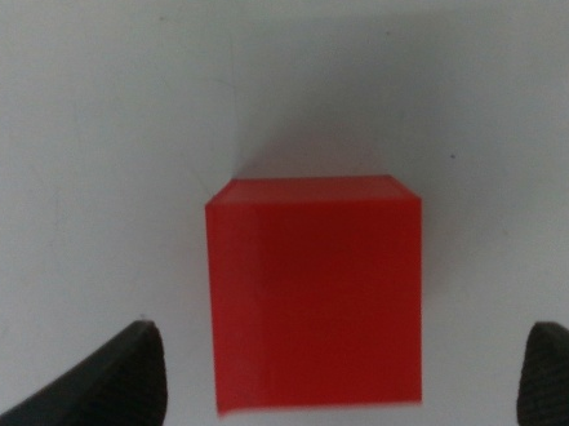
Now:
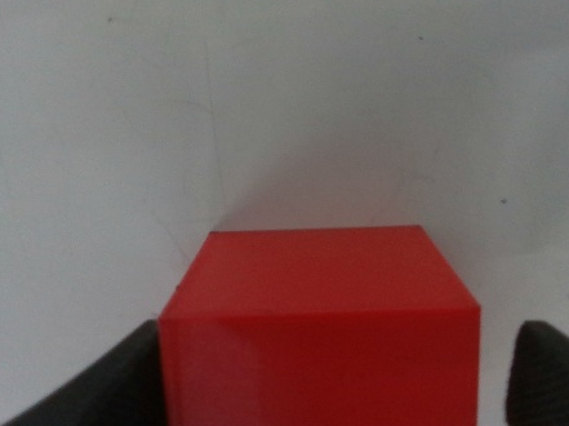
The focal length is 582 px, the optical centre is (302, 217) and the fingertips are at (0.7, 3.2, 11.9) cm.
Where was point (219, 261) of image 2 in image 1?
[240, 189]
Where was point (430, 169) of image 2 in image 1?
[397, 132]
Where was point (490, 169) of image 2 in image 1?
[442, 132]
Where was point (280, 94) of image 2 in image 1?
[285, 75]
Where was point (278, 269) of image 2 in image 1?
[282, 192]
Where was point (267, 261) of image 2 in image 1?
[274, 189]
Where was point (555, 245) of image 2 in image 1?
[493, 191]
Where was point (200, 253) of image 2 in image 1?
[225, 188]
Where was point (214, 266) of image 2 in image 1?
[236, 191]
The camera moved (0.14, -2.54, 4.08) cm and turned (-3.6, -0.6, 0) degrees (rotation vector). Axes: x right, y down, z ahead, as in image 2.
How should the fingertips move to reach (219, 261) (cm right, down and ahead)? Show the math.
Same point in image 1: (240, 189)
Lens distortion: small
With the camera's turn undone = (240, 189) rotated by (3.6, 0.6, 0) degrees = (246, 152)
Parallax in y = 152 - 261 = -109 px
Pixels from centre = 152 - 217 = -65 px
Depth = (focal length * move down - pixels from centre * move ahead) / parallax = (582 * (-2.54) - (-65) * 4.08) / (-109) = (-1478.28 - (-265.2)) / (-109) = -1213.08 / (-109) = 11.1 cm
Right of the camera = (x - centre x) * depth / focal length = (219 - 302) * 11.1 / 582 = -1.6 cm
Down from the camera = (y - centre y) * depth / focal length = (261 - 217) * 11.1 / 582 = 0.8 cm
From the fingertips = (right, down, depth) - fingertips = (-1.6, 0.8, 11.1) - (0.7, 3.2, 11.9) = (-2.3, -2.4, -0.8) cm
Between the fingers? no
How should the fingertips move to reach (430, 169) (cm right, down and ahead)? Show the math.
Same point in image 1: (397, 132)
Lens distortion: small
With the camera's turn undone = (397, 132) rotated by (3.6, 0.6, 0) degrees = (404, 94)
Parallax in y = 94 - 169 = -75 px
Pixels from centre = 94 - 217 = -123 px
Depth = (focal length * move down - pixels from centre * move ahead) / parallax = (582 * (-2.54) - (-123) * 4.08) / (-75) = (-1478.28 - (-501.84)) / (-75) = -976.44 / (-75) = 13.0 cm
Right of the camera = (x - centre x) * depth / focal length = (430 - 302) * 13.0 / 582 = 2.9 cm
Down from the camera = (y - centre y) * depth / focal length = (169 - 217) * 13.0 / 582 = -1.1 cm
From the fingertips = (right, down, depth) - fingertips = (2.9, -1.1, 13.0) - (0.7, 3.2, 11.9) = (2.2, -4.3, 1.1) cm
Between the fingers? no
